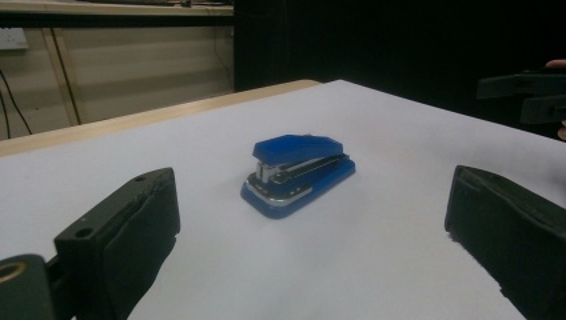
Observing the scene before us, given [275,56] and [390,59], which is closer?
[390,59]

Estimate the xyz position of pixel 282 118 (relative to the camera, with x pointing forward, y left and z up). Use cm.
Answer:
(46.1, 0.1, 6.7)

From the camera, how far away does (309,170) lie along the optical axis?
0.289m

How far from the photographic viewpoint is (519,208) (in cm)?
6.4

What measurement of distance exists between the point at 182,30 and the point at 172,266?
161.8cm

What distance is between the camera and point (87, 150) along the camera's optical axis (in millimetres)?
332

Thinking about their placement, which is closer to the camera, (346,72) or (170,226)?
(170,226)

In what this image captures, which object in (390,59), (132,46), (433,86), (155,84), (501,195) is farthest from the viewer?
(155,84)

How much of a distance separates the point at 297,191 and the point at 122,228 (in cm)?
21.2

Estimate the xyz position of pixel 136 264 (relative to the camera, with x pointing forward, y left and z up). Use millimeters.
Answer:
(68, 35, -25)

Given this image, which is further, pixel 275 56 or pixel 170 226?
pixel 275 56

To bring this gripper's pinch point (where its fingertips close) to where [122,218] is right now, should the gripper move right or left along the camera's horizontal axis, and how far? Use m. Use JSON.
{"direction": "left", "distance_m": 0.044}

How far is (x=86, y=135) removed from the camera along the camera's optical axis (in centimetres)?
40.3

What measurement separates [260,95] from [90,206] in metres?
0.432

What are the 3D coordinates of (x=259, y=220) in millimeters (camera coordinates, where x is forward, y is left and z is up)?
(254, 21, -53)

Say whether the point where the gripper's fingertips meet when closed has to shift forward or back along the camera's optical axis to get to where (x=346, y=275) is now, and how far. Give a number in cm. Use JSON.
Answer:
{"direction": "forward", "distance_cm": 9.8}

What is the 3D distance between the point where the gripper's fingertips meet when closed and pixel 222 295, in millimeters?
122

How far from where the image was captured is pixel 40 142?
37.8cm

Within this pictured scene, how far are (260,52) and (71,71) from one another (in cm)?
84.0

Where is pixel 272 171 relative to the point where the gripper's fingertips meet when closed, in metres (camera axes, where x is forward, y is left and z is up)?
(0.144, 0.019, -0.002)

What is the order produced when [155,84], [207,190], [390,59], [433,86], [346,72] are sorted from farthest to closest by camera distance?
1. [155,84]
2. [346,72]
3. [390,59]
4. [433,86]
5. [207,190]

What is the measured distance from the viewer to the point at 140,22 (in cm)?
116.5

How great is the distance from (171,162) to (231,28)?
170.3 cm

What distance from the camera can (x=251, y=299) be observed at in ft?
0.620

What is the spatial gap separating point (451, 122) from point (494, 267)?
0.512 metres

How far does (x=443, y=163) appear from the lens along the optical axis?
0.375 meters

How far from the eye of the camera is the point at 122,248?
6.2cm
